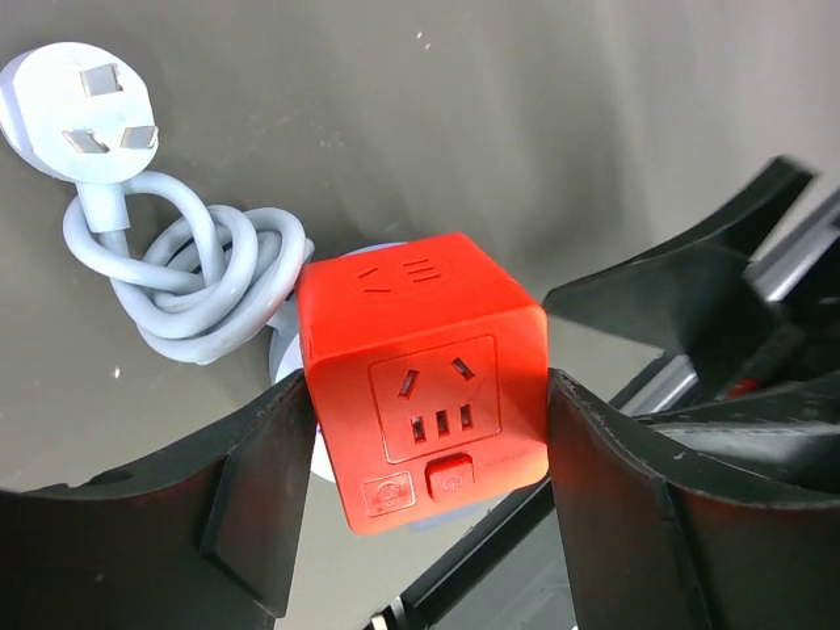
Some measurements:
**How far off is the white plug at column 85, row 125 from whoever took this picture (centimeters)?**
14.0 cm.

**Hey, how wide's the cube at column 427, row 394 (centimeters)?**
5.8 cm.

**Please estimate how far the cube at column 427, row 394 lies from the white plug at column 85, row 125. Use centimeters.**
11.9 cm.

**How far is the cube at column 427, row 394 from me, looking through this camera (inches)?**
4.9 in.

